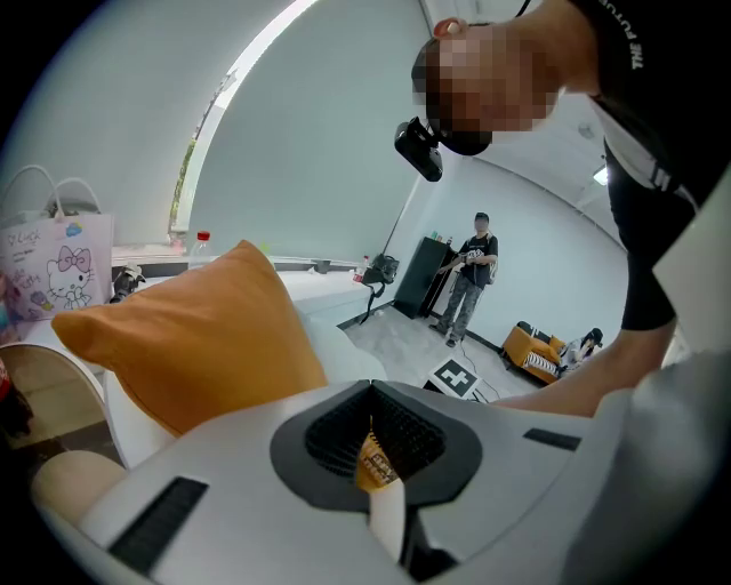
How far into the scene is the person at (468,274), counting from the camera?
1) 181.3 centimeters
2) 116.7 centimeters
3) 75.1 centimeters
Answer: 1
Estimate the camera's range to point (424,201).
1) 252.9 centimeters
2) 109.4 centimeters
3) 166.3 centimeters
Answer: 3
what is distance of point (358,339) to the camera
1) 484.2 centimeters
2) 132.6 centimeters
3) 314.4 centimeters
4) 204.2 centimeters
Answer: 2
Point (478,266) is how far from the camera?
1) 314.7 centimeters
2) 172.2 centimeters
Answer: 2
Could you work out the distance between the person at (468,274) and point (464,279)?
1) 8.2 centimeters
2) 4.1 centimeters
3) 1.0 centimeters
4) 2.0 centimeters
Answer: 1
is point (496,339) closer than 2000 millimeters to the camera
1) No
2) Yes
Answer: 1
